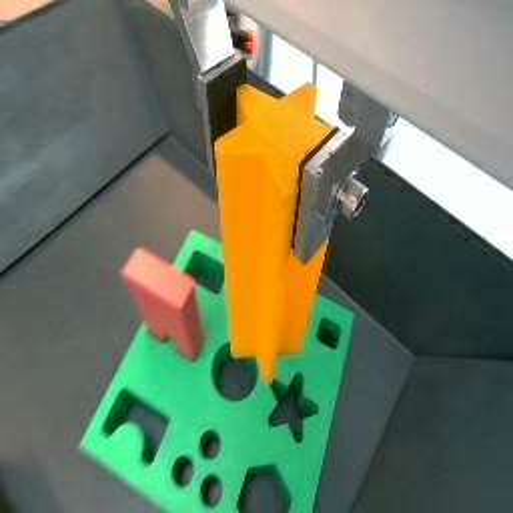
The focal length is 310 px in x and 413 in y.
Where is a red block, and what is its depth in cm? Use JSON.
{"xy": [161, 303], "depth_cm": 28.1}
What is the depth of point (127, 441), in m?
0.32
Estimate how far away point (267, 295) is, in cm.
17.2
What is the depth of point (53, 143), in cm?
47.7
